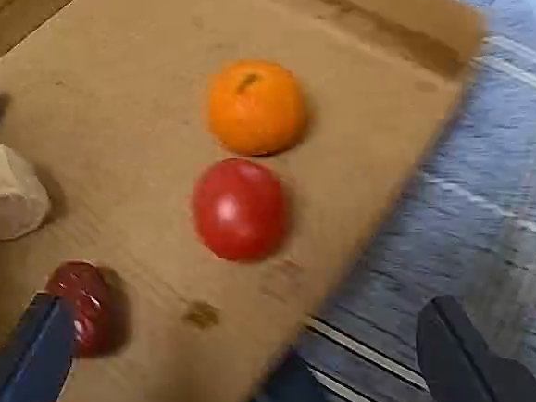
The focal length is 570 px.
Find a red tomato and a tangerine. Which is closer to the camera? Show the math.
Red tomato: at (239, 203), depth: about 17.3 cm
Tangerine: at (254, 102), depth: about 19.3 cm
Compare the depths: 17.3 < 19.3
Answer: red tomato
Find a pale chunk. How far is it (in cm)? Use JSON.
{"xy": [2, 198], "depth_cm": 17.9}
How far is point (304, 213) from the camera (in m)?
0.197
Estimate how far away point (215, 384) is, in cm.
16.4
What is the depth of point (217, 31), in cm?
25.7
